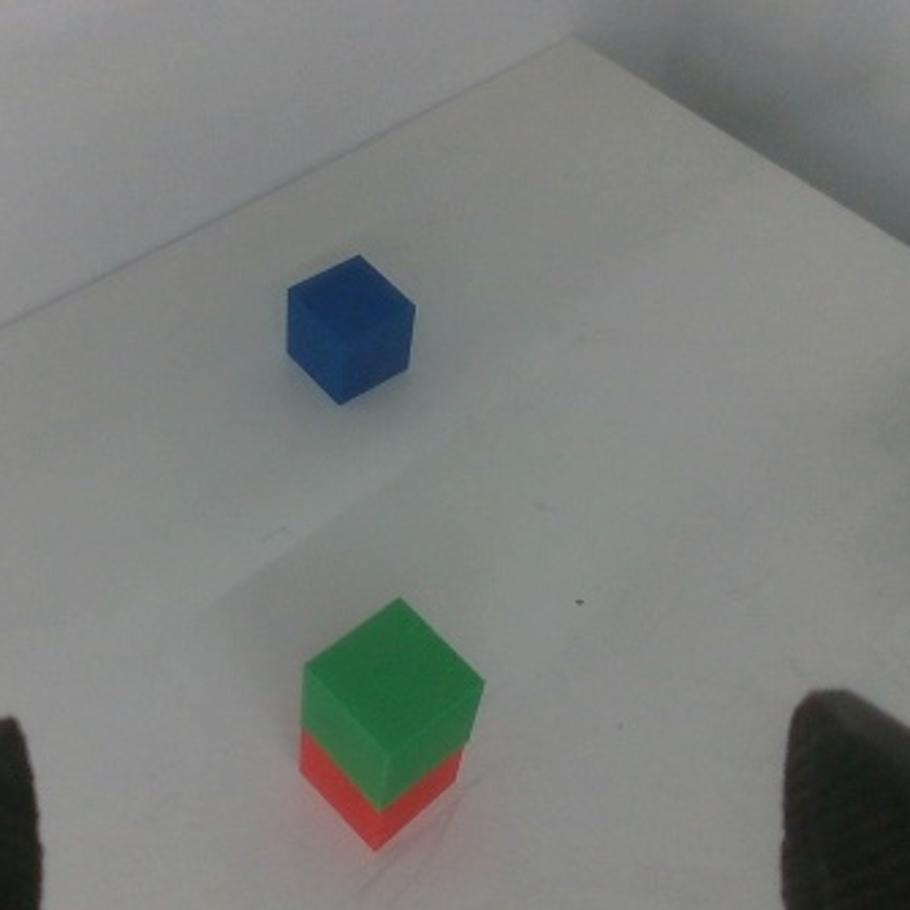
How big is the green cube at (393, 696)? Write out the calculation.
True size ≈ 6.7 cm
Endpoints: (330, 752), (450, 646)
Size in the image = √((450 - 330)² + (752 - 646)²) = 160 px
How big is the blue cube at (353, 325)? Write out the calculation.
True size ≈ 7.5 cm
Endpoints: (294, 358), (406, 296)
Size in the image = √((406 - 294)² + (358 - 296)²) = 128 px
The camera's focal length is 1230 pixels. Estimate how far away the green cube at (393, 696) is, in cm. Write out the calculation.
Depth = focal length × true size / size in the image = 1230 × 6.7 / 160 = 51.5 cm
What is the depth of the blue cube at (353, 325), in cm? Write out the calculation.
Depth = focal length × true size / size in the image = 1230 × 7.5 / 128 = 72.1 cm
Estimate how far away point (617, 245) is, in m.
0.804
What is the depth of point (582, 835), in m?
0.549
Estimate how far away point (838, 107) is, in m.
0.951
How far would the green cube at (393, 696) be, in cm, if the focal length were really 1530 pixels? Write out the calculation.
Depth = focal length × true size / size in the image = 1530 × 6.7 / 160 = 64.1 cm
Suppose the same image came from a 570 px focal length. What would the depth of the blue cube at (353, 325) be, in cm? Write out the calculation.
Depth = focal length × true size / size in the image = 570 × 7.5 / 128 = 33.4 cm
